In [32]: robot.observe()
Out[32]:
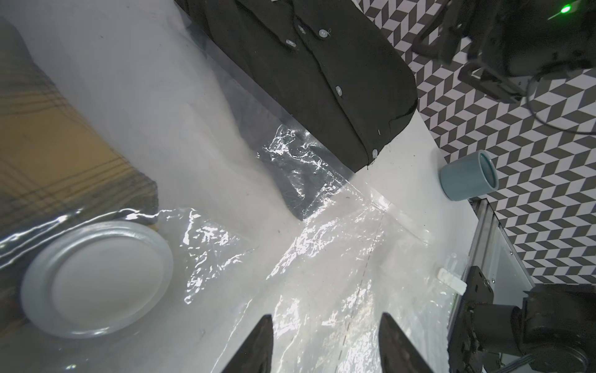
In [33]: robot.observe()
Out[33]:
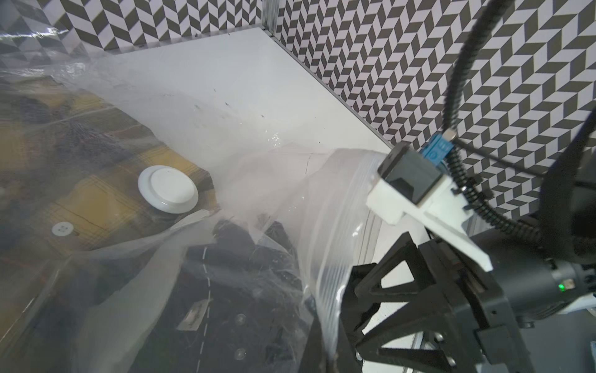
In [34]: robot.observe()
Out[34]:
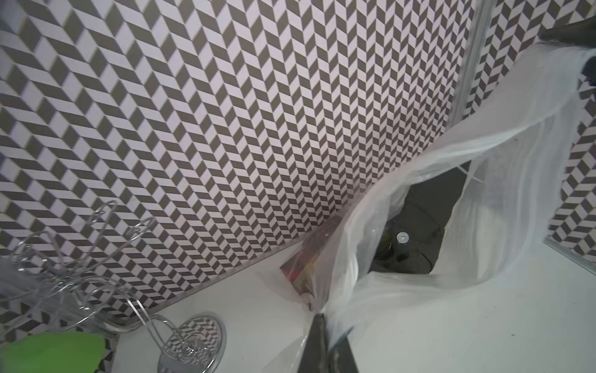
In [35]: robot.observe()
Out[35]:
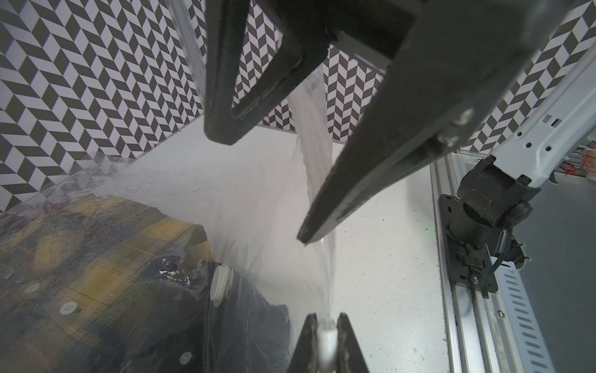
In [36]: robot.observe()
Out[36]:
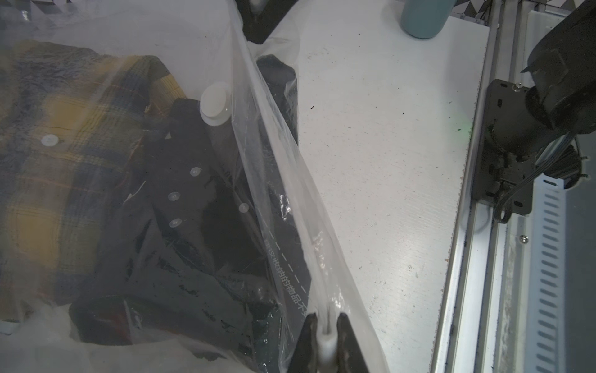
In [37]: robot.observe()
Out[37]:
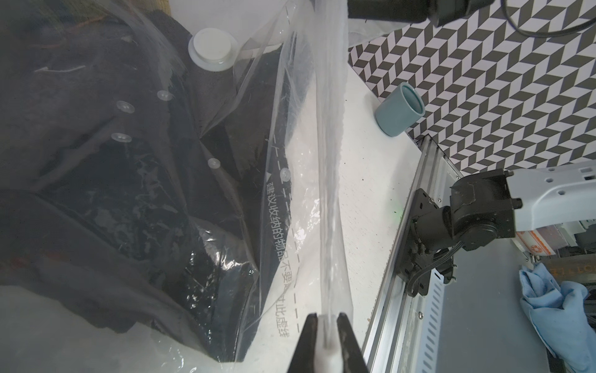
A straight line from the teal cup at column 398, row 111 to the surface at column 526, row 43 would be 267 millimetres long.
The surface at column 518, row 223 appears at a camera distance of 245 millimetres.
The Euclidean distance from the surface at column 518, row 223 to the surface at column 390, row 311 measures 188 millimetres.
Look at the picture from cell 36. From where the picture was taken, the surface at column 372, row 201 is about 267 millimetres away.
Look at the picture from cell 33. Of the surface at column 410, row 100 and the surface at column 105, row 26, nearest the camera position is the surface at column 105, row 26.
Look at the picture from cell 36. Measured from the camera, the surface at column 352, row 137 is 294 millimetres away.
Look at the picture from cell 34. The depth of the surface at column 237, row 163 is 464 millimetres.
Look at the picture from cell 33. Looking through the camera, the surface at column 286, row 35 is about 615 millimetres away.
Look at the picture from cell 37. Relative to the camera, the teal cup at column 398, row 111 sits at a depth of 415 millimetres.
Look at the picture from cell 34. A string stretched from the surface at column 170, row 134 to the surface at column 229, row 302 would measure 422 millimetres.
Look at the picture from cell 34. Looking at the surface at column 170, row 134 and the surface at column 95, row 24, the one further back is the surface at column 170, row 134.
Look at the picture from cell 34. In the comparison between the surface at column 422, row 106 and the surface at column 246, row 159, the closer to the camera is the surface at column 246, row 159.
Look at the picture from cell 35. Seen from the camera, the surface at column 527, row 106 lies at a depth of 481 millimetres.
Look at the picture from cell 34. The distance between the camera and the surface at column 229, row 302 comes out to 567 millimetres.
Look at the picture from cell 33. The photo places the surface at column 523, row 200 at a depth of 513 millimetres.
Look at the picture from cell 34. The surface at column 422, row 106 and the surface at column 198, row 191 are 666 millimetres apart.
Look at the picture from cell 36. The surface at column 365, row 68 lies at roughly 331 millimetres from the camera.
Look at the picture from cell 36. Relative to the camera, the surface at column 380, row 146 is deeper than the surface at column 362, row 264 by 46 millimetres.
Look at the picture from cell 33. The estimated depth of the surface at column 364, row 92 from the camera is 588 millimetres.
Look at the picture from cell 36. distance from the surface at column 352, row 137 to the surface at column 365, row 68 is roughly 122 millimetres
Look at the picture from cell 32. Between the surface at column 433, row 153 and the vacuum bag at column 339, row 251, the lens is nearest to the vacuum bag at column 339, row 251.
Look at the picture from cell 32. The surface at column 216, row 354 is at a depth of 155 millimetres.
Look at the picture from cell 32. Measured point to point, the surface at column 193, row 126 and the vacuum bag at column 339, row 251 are 192 millimetres apart.
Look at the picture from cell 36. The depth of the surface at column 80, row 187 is 211 millimetres.
